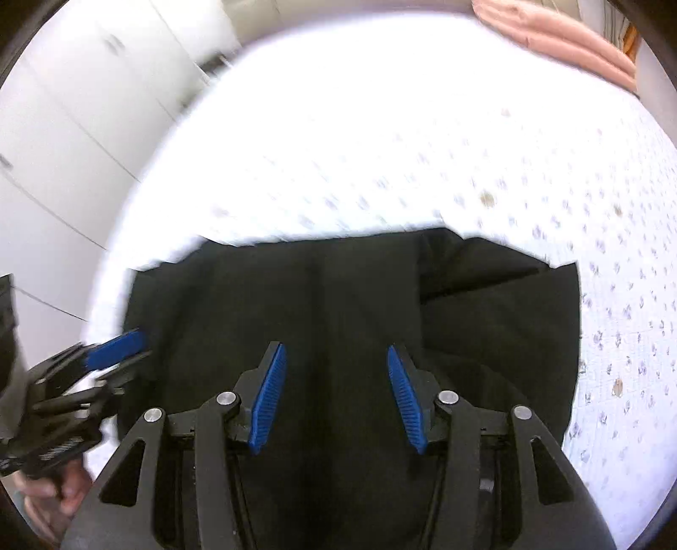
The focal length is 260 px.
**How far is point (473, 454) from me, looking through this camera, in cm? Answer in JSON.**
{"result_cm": 4.9}

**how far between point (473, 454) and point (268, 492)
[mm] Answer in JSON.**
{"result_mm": 135}

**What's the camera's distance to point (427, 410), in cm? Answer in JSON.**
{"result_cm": 7.3}

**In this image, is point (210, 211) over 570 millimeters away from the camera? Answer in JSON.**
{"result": false}

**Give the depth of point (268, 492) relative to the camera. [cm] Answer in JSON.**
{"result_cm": 11.8}

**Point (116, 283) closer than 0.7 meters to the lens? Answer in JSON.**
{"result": true}

